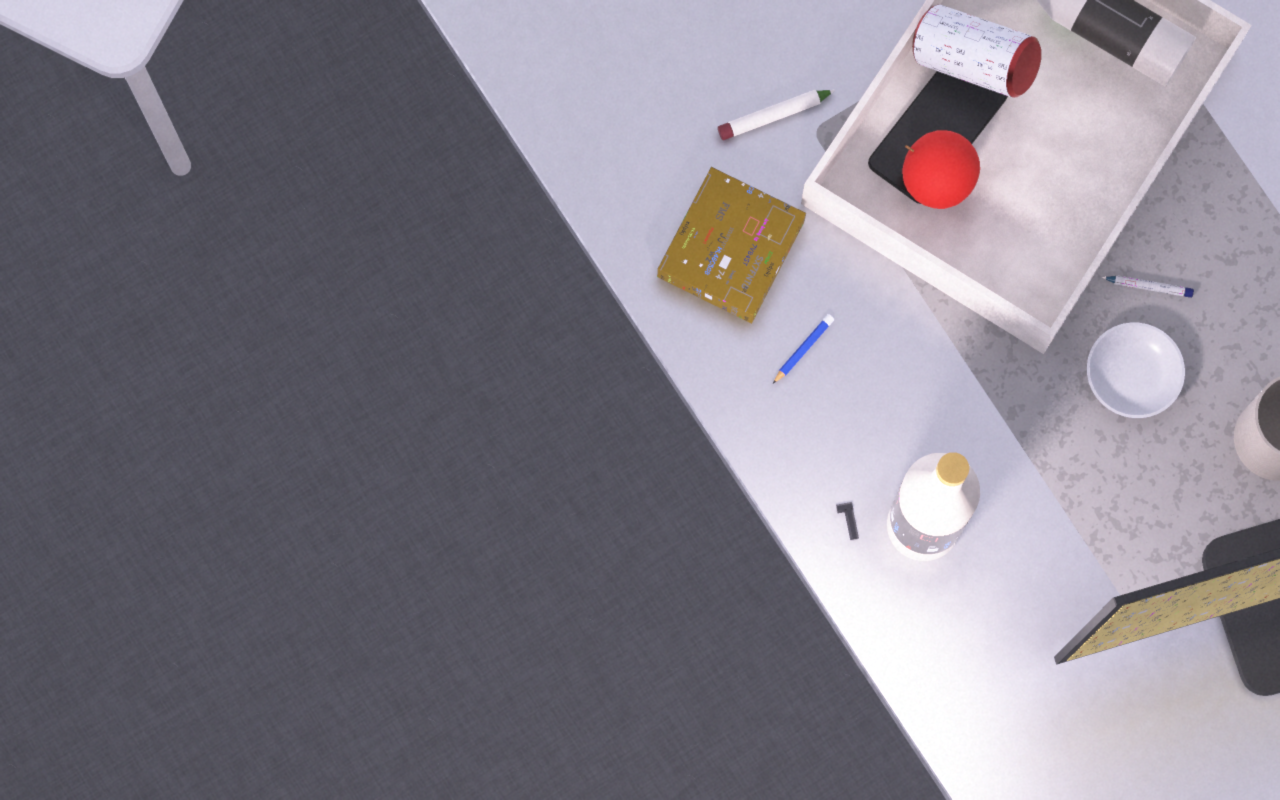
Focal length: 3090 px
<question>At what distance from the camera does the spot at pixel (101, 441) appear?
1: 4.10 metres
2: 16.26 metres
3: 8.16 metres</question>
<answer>1</answer>
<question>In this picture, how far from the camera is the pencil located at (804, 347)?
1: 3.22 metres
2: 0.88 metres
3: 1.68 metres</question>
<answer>1</answer>
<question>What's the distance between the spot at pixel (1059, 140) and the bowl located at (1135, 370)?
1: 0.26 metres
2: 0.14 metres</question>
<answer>1</answer>
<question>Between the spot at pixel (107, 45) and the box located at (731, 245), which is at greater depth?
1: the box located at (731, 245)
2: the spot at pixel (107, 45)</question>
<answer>2</answer>
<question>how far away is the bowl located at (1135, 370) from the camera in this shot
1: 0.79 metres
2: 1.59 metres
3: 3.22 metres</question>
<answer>3</answer>
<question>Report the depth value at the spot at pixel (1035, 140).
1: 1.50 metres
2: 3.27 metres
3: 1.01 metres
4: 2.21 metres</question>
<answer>2</answer>
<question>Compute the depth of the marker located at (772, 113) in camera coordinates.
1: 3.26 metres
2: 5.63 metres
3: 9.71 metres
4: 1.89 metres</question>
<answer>1</answer>
